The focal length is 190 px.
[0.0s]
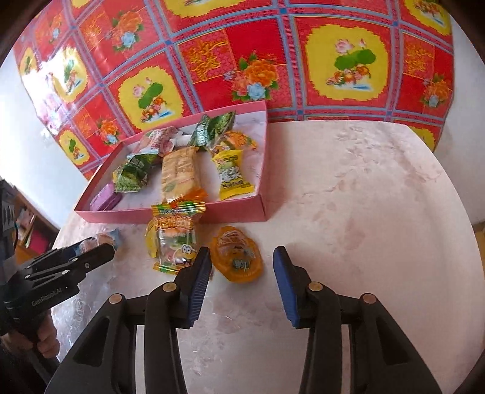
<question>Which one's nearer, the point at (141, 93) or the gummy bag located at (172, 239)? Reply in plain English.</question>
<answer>The nearer one is the gummy bag located at (172, 239).</answer>
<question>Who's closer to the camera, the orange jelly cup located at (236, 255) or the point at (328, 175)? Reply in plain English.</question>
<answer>Should be the orange jelly cup located at (236, 255).</answer>
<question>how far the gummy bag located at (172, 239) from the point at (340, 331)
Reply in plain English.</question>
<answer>My estimate is 12.1 cm.</answer>
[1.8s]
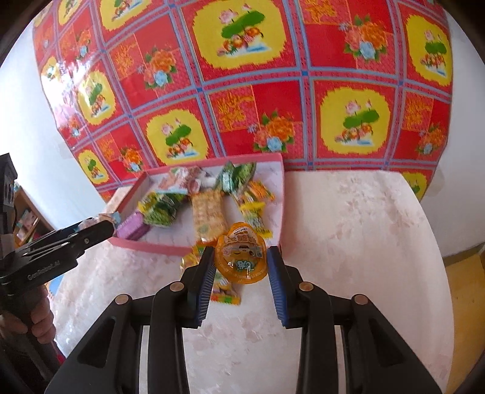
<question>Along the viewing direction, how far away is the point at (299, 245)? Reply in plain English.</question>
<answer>Close to 20.2 cm.</answer>
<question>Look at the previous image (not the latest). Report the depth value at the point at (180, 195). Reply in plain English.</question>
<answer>Depth: 16.3 cm.</answer>
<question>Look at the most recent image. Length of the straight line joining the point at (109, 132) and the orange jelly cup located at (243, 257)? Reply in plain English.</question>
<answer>It comes to 37.6 cm.</answer>
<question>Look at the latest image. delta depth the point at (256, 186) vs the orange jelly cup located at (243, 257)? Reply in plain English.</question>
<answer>13.3 cm more distance.</answer>
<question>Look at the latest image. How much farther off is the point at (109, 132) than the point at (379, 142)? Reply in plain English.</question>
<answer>It's 6.8 cm deeper.</answer>
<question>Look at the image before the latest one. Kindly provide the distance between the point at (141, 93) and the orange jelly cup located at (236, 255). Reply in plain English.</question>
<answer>About 27.9 cm apart.</answer>
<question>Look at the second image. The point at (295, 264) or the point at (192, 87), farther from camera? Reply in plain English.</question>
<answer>My answer is the point at (192, 87).</answer>
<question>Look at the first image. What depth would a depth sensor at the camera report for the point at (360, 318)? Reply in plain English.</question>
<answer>Estimated at 5.5 cm.</answer>
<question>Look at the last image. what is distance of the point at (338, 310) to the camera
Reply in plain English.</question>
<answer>Looks like 6.3 cm.</answer>
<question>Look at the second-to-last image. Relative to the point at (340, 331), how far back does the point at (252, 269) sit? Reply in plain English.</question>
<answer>It's 7.3 cm farther away.</answer>
